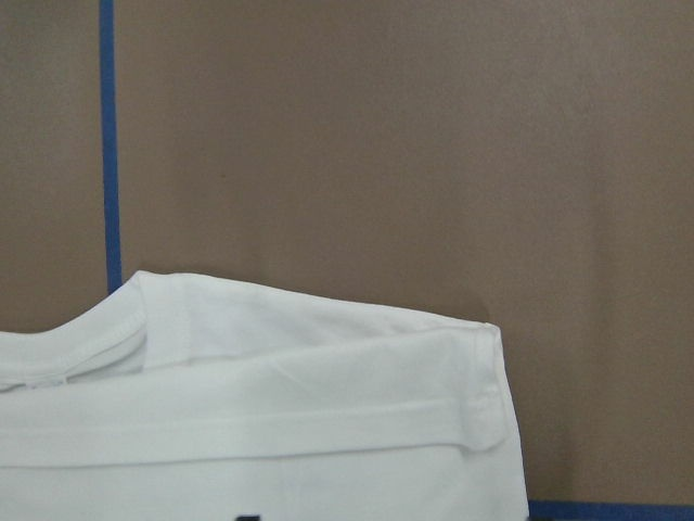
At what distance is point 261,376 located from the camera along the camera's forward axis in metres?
0.28

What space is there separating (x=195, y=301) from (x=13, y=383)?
0.445 ft

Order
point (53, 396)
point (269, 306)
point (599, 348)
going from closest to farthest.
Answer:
point (599, 348)
point (269, 306)
point (53, 396)

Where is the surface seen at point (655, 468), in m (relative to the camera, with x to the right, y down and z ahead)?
(0.151, 0.103, 0.245)

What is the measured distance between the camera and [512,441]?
257mm

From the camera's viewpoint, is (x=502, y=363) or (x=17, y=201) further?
(x=17, y=201)

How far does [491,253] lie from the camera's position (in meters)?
0.26

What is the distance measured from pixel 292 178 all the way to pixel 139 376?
0.15m

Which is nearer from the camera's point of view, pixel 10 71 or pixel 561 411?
pixel 561 411

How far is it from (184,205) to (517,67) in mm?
200

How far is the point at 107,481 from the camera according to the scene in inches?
11.79

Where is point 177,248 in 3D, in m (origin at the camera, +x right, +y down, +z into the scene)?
(-0.101, -0.006, 0.297)

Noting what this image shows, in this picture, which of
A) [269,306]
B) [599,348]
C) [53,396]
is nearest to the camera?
[599,348]

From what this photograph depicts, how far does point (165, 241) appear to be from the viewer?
29.8 centimetres

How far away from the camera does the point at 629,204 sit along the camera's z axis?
0.820 feet

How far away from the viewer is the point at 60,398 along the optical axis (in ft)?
1.01

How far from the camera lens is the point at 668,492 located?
0.800 ft

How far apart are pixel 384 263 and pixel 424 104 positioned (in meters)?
0.09

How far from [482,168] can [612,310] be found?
9.7 centimetres

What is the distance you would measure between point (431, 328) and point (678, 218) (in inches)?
5.21

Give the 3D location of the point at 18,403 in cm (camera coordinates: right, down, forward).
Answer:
(-20.6, 9.0, 31.3)

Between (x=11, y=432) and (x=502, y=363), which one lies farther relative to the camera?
(x=11, y=432)

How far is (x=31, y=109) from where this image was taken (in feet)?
1.04
